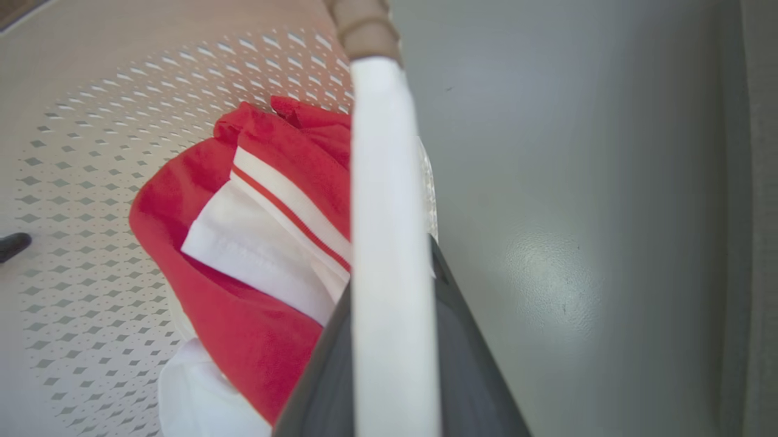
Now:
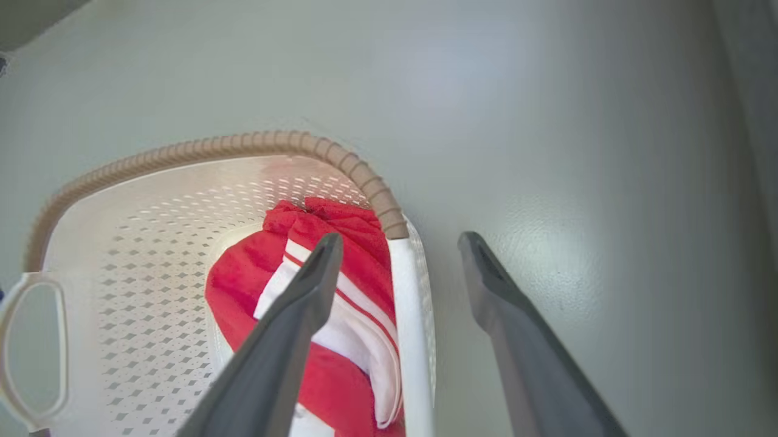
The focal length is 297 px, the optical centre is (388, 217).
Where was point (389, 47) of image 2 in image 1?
out of view
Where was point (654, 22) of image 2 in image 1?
out of view
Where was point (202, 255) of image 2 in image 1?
hidden
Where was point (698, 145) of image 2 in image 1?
out of view
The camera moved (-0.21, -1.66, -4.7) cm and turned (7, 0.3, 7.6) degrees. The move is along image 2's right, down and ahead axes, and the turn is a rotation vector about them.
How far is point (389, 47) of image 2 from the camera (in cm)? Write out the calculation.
Same point in image 1: out of view, so can't triangulate
Depth ≈ 24.4 cm
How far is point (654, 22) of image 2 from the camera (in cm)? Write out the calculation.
Same point in image 1: out of view, so can't triangulate
Depth ≈ 20.1 cm
